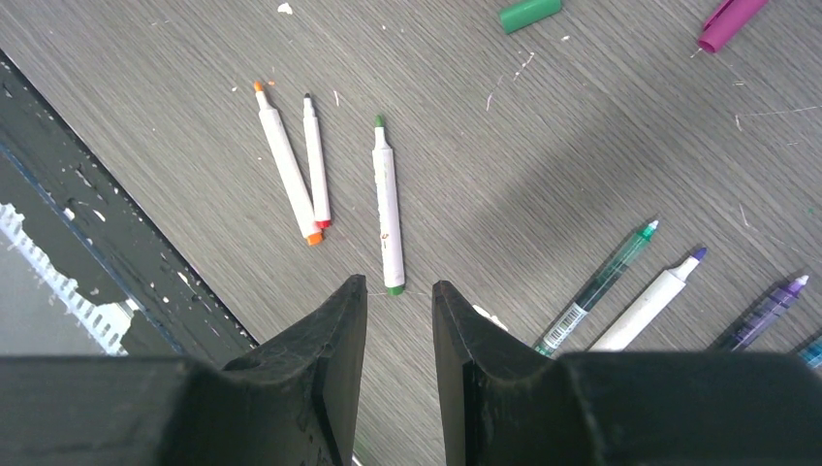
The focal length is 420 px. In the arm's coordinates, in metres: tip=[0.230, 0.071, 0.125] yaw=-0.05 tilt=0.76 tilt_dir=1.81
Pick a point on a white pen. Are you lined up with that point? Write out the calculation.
White pen: pixel (269, 116)
Going straight down, the gripper lands at: (449, 239)
Gap right in the image ≈ -0.117 m
Gap up in the image ≈ 0.077 m
Image right, in the arm's axes = (cos(yaw), sin(yaw)) = (cos(-0.05), sin(-0.05)) = (0.999, -0.050)
Image up, in the arm's axes = (-sin(yaw), cos(yaw)) = (0.050, 0.999)
Move = gap right * image right + gap up * image up = -0.117 * (0.999, -0.050) + 0.077 * (0.050, 0.999) = (-0.113, 0.083) m
Goal = tip + move = (0.230, 0.071) + (-0.113, 0.083) = (0.117, 0.154) m
Distance to move = sqrt((-0.113)^2 + 0.083^2) = 0.140 m
Lined up (within 0.02 m)? 0.140 >= 0.02, so no
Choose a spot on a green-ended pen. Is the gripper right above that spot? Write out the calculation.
Green-ended pen: pixel (615, 269)
Going straight down, the gripper lands at: (449, 239)
Gap right in the image ≈ 0.094 m
Gap up in the image ≈ -0.011 m
Image right, in the arm's axes = (cos(yaw), sin(yaw)) = (cos(-0.05), sin(-0.05)) = (0.999, -0.050)
Image up, in the arm's axes = (-sin(yaw), cos(yaw)) = (0.050, 0.999)
Move = gap right * image right + gap up * image up = 0.094 * (0.999, -0.050) + (-0.011) * (0.050, 0.999) = (0.093, -0.016) m
Goal = tip + move = (0.230, 0.071) + (0.093, -0.016) = (0.323, 0.055) m
Distance to move = sqrt(0.093^2 + (-0.016)^2) = 0.094 m
Lined up (within 0.02 m)? 0.094 >= 0.02, so no
